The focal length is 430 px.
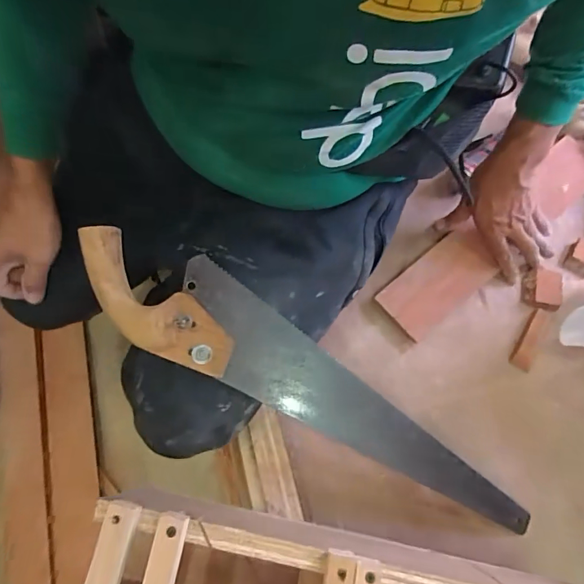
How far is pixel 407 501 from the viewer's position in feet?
1.673

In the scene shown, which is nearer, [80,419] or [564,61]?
[564,61]

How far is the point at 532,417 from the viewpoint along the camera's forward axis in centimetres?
54.6

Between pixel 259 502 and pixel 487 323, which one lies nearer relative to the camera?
pixel 259 502

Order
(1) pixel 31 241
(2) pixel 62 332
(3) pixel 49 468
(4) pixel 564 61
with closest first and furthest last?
(4) pixel 564 61 → (1) pixel 31 241 → (3) pixel 49 468 → (2) pixel 62 332

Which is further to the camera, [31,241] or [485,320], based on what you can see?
[485,320]

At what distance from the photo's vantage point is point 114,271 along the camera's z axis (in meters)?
0.401

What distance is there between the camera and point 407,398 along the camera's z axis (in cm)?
54.7

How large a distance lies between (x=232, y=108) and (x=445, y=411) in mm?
433

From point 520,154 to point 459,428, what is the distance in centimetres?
33.8

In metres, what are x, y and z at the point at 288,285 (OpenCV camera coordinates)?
(-0.003, -0.007, 0.451)

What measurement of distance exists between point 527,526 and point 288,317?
37.1 centimetres

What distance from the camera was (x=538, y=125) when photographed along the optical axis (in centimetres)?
46.3

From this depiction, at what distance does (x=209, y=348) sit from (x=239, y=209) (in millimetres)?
158

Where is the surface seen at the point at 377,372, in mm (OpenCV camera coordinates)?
(112, 106, 559)

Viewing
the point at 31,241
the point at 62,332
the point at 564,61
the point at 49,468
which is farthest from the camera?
the point at 62,332

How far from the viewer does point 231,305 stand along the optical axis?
16.95 inches

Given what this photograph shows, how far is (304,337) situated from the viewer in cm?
45.1

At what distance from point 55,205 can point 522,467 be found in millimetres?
645

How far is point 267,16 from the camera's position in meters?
0.251

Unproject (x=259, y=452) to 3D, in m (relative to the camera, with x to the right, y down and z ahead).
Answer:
(-0.037, 0.182, 0.482)

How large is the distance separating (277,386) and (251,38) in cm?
30.5

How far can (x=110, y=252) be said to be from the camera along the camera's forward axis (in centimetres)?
40.1
